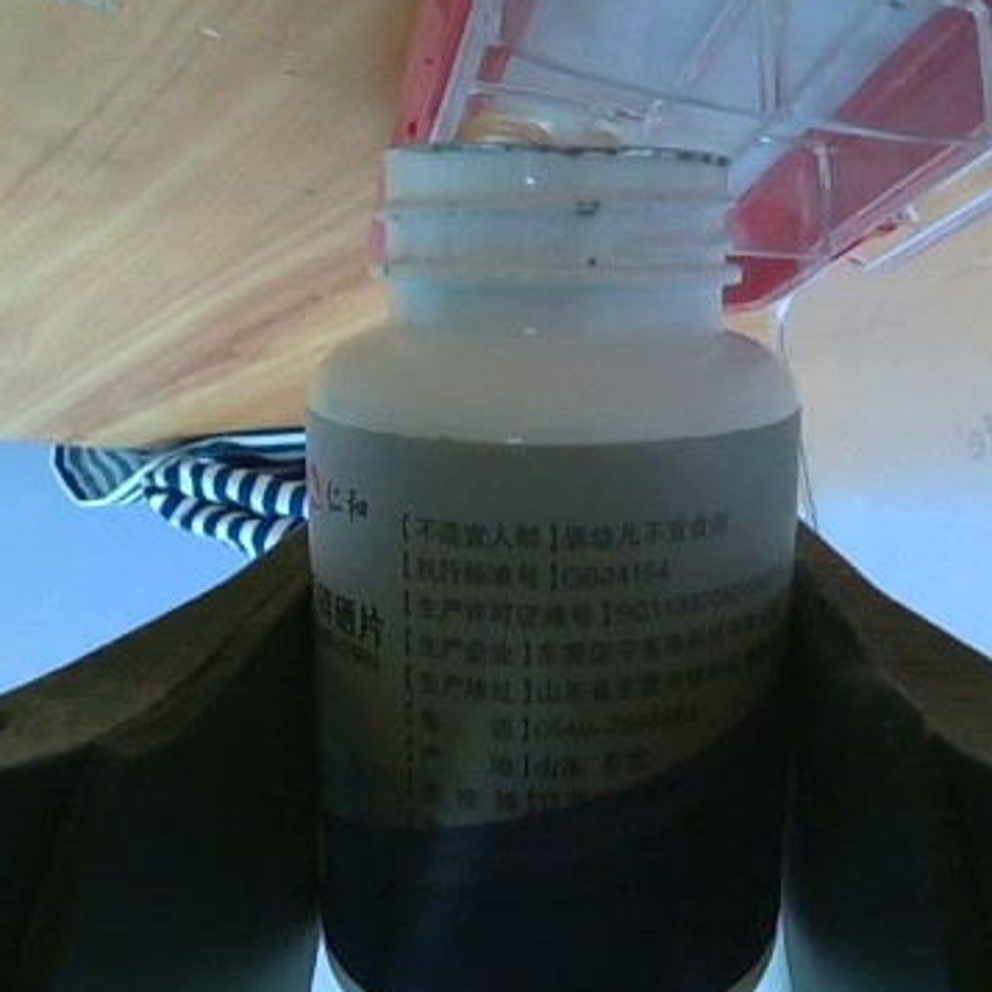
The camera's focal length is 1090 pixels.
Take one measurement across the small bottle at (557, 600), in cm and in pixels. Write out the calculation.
Real size ≈ 4.4 cm
Endpoints: (318, 600), (787, 600)
Size in pixels = 787 - 318 = 469 px
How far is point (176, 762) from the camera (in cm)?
7.7
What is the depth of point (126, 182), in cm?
16.8
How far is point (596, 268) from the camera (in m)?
0.09
